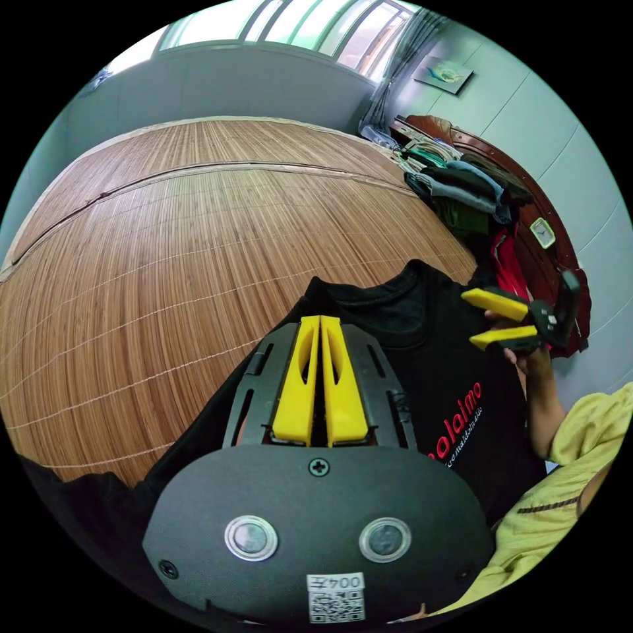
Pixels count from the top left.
am i right that point (x=444, y=395) is further from camera than point (x=475, y=388)
(yes/no)
Answer:
No.
Check whether point (x=336, y=440) lies at a greater depth than point (x=424, y=426). (yes/no)
Answer:
No.
What distance separates point (x=442, y=301) from point (x=424, y=426)?
Answer:
27 centimetres.
Find the distance between point (x=301, y=201) and the camera.
Answer:
35 centimetres.
Tell me how far into the scene point (x=310, y=227) sits, measured from the camera.
Answer:
32 centimetres.
